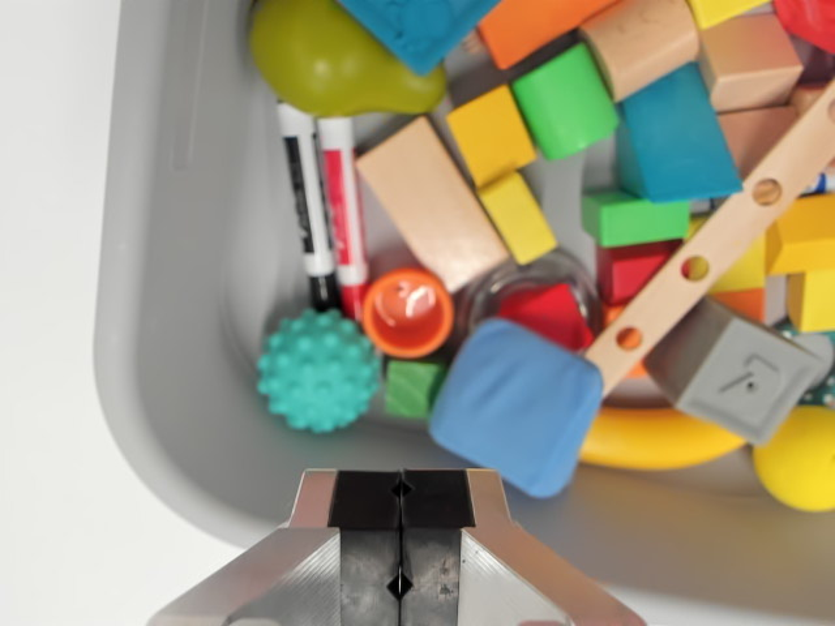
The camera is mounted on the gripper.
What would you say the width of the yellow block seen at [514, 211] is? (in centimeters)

2.4 centimeters

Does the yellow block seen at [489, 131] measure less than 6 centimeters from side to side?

yes

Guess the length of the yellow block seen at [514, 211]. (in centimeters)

4.5 centimeters

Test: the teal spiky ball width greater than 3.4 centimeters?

yes

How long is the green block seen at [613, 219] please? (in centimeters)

5.5 centimeters

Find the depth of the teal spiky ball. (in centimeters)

34.4 centimeters

